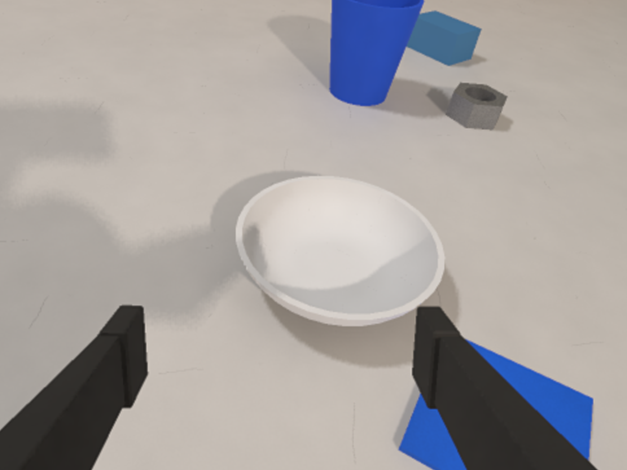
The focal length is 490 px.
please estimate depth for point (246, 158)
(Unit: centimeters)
32.2 cm
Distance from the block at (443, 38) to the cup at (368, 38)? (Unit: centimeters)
15.7 cm
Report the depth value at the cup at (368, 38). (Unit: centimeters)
35.6 cm
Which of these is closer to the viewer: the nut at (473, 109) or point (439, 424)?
point (439, 424)
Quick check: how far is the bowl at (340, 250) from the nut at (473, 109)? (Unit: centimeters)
19.3 cm
